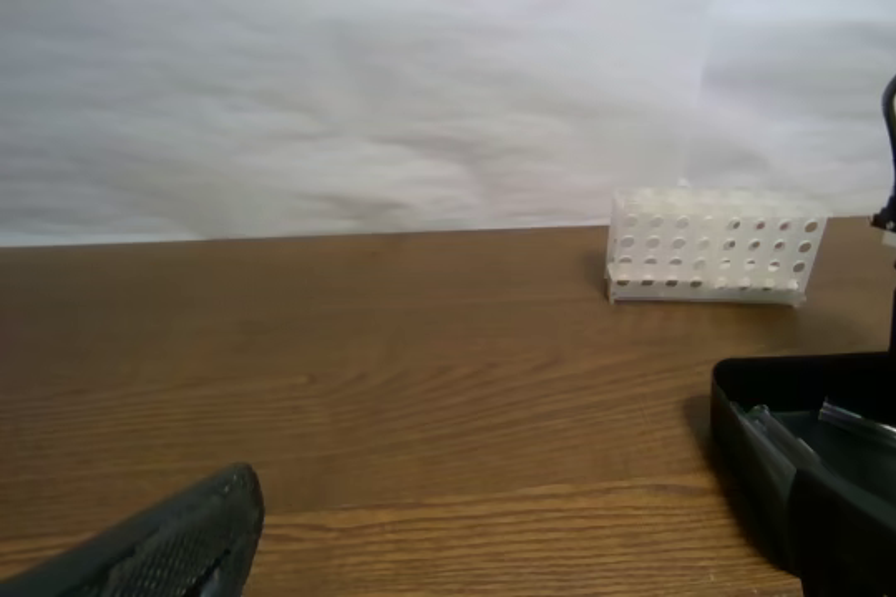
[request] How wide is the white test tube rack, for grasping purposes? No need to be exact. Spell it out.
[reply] Ninety-nine millimetres.
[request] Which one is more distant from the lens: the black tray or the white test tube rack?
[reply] The white test tube rack.
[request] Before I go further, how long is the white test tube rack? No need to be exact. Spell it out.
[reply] One hundred ninety-one millimetres.
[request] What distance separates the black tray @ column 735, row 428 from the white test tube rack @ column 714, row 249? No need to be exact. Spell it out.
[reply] Two hundred seventeen millimetres.
